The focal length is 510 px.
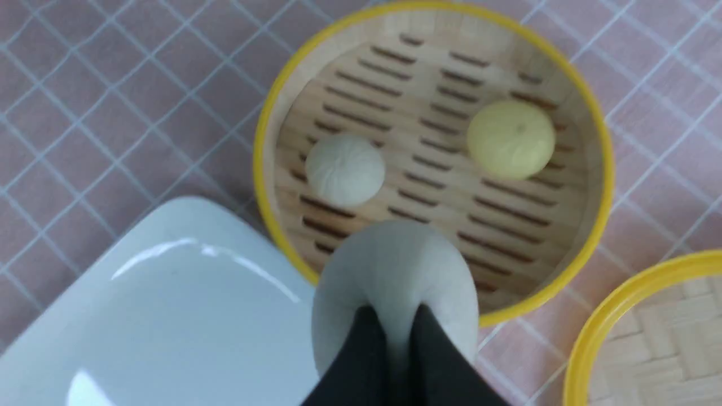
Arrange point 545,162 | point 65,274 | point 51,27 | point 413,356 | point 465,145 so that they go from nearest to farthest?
point 413,356, point 545,162, point 465,145, point 65,274, point 51,27

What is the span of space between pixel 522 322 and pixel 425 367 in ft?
0.950

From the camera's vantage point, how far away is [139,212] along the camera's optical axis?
15.41 inches

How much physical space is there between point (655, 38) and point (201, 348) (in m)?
0.408

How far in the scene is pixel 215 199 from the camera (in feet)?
1.273

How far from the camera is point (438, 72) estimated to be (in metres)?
0.368

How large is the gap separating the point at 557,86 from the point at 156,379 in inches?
13.45

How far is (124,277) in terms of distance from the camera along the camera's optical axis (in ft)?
1.230

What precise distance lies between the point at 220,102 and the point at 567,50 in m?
0.272

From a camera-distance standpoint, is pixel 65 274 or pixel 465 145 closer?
pixel 465 145

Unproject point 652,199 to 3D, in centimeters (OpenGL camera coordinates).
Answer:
(19.9, 0.9, -36.5)

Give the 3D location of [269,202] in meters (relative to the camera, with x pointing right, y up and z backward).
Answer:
(-0.065, 0.006, -0.323)

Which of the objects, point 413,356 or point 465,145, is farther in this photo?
point 465,145

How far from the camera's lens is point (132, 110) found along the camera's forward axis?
40.8cm

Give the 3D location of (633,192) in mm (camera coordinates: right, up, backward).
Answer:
(187, 14, -367)

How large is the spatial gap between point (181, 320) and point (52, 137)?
185 millimetres

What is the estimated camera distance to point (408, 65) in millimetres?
370

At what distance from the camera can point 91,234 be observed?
0.392 meters

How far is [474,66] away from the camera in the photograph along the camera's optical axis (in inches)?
14.38

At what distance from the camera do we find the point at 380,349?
95 mm

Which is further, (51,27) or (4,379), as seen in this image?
(51,27)

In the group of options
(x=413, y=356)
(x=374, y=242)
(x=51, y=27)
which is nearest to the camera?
(x=413, y=356)

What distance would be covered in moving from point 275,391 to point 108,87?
274 millimetres
